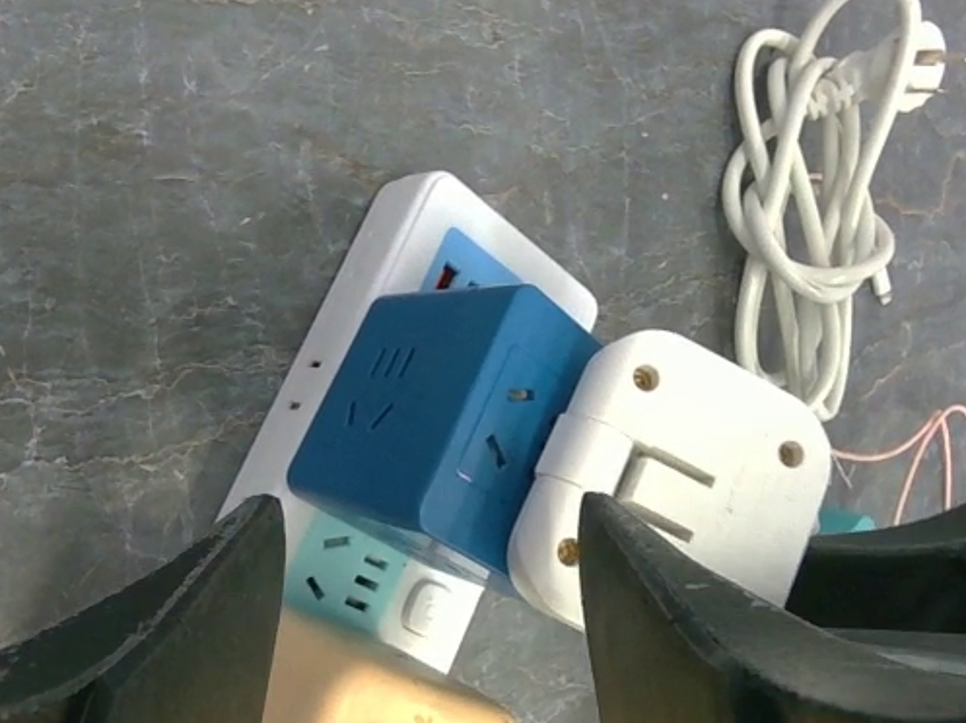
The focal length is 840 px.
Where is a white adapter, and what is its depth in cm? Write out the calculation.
Location: (685, 438)
Edges: (544, 449), (803, 551)
Apparent span = √((803 − 544)² + (551 − 449)²) = 278 px
True span ≈ 5.9 cm
Distance from the camera = focal length × true span ÷ apparent span = 840 × 5.9 ÷ 278 = 17.8 cm
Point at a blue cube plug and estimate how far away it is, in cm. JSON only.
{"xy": [463, 368], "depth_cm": 17.7}
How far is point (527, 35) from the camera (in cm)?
29.0
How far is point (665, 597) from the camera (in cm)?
9.7
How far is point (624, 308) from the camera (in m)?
0.328
